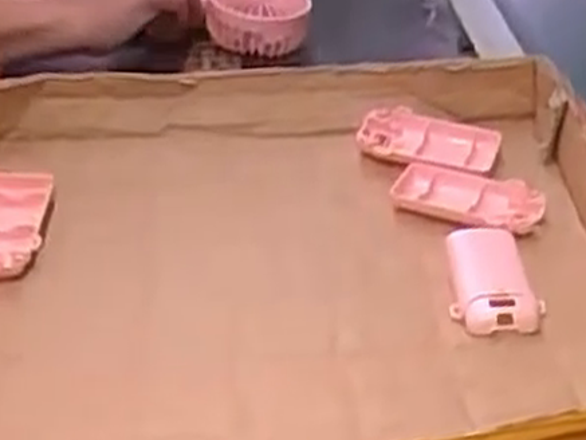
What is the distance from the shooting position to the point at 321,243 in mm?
631

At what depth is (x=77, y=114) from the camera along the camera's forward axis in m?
0.692

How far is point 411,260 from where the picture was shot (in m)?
0.597

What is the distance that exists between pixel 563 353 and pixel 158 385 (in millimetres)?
224

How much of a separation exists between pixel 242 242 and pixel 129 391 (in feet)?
0.405

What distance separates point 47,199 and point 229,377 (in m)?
0.170

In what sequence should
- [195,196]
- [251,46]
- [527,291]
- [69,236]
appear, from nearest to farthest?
[527,291]
[69,236]
[195,196]
[251,46]

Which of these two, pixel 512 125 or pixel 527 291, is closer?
pixel 527 291

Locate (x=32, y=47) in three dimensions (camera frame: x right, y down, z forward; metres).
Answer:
(-0.184, -0.122, 0.753)

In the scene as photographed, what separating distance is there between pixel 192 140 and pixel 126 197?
5.9cm

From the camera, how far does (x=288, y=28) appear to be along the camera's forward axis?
2.789ft

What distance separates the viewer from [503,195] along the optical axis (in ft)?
2.128

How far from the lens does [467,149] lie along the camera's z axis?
686mm

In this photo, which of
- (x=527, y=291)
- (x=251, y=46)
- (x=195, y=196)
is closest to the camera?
(x=527, y=291)

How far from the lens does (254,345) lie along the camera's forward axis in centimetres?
57.5

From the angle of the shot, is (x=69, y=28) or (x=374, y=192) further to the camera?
(x=69, y=28)

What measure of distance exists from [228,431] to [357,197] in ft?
0.594

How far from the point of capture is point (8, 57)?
0.747 metres

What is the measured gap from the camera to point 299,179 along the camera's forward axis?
69.1 cm

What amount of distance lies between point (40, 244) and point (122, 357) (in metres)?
0.081

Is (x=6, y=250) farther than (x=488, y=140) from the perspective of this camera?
No

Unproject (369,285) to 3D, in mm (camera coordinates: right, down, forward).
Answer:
(43, 37, 579)

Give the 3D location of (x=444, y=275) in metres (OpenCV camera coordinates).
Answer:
(0.086, 0.032, 0.583)
